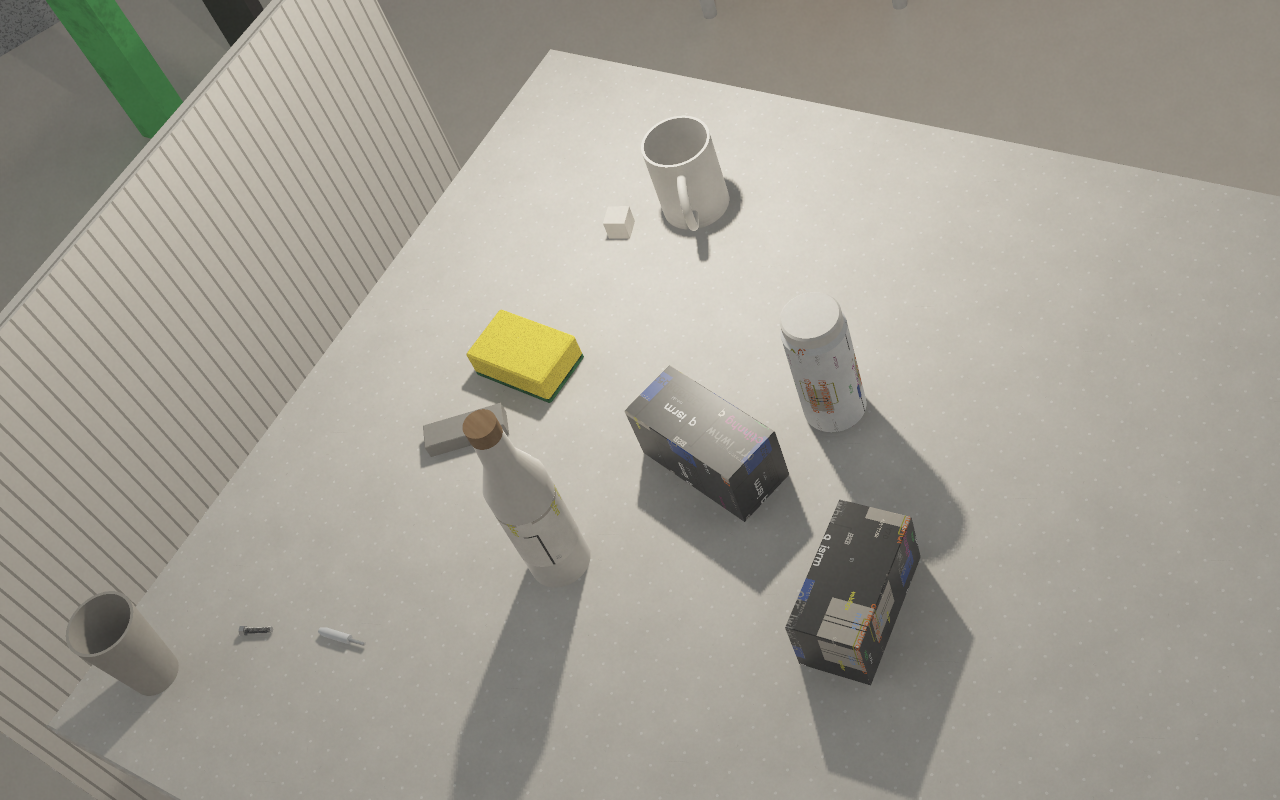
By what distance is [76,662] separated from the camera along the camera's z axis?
6.292ft

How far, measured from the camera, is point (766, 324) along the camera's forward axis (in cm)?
157.8

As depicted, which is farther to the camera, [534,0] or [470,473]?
[534,0]

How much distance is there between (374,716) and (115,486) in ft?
2.094

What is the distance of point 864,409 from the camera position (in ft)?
4.839

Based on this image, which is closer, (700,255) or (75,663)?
(700,255)

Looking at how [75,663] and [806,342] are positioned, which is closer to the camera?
[806,342]

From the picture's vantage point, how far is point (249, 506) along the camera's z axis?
63.57 inches

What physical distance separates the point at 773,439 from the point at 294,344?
910 mm

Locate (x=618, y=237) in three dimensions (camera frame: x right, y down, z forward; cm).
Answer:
(-2.4, -17.9, 170.0)

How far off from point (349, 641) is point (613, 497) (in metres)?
0.287

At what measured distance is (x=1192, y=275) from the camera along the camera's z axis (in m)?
1.479

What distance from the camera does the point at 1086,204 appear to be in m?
1.561

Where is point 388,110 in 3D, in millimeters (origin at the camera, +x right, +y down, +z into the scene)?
(-346, -398, 2128)

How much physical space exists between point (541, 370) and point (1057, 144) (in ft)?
4.677

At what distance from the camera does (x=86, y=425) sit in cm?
182.8

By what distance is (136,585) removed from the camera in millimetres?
1969
